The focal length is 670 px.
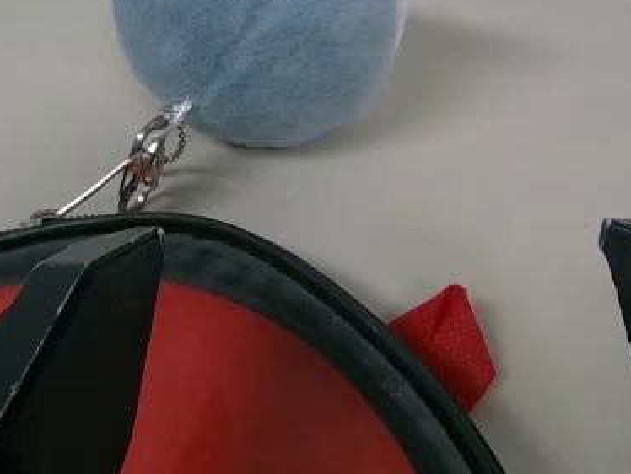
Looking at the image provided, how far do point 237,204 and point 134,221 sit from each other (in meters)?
0.038

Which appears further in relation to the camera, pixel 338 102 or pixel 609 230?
pixel 338 102

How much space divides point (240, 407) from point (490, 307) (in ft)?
0.201

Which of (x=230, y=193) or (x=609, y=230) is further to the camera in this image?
(x=230, y=193)

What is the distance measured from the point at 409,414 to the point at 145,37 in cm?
10.4

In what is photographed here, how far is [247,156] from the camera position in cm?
18.8

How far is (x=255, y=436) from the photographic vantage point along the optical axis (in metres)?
0.121

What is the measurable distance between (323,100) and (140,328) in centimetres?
8.5

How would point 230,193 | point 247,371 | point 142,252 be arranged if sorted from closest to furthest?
point 142,252
point 247,371
point 230,193

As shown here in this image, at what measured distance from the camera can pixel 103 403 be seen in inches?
3.12

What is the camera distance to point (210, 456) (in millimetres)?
119

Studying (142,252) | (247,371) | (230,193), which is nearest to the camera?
(142,252)

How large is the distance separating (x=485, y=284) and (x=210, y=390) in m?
0.067

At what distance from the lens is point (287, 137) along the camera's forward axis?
17.3cm

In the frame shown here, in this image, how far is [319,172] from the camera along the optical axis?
18.3cm

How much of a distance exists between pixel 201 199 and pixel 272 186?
0.063 ft

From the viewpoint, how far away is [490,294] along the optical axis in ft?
0.503

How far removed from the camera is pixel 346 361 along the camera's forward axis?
12.6cm

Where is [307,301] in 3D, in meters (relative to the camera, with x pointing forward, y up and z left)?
(0.133, -0.012, 0.002)

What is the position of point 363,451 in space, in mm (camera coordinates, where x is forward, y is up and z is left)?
(117, -36, -8)

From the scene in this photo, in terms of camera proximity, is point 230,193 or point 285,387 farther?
point 230,193

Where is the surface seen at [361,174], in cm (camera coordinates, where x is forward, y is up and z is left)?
(18.2, 1.7, -1.3)

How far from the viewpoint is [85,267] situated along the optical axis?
78mm
